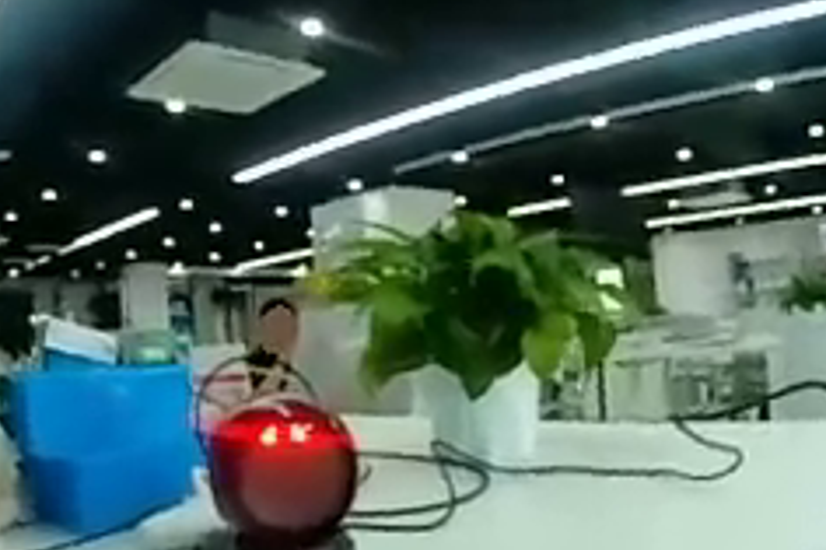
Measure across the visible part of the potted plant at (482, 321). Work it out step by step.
Actual span ≈ 26.9 cm
Edge pixels: (368, 235), (549, 372)
Span in pixels = √((549 − 368)² + (372 − 235)²) = 227 px
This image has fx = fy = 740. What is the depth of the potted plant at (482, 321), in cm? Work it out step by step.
Depth = focal length × actual span / span in pixels = 740 × 26.9 / 227 = 87.7 cm
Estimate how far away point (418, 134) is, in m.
5.181
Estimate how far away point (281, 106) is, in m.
4.779
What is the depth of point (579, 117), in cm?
503.6
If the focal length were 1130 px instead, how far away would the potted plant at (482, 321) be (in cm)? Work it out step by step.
Depth = focal length × actual span / span in pixels = 1130 × 26.9 / 227 = 133.9 cm
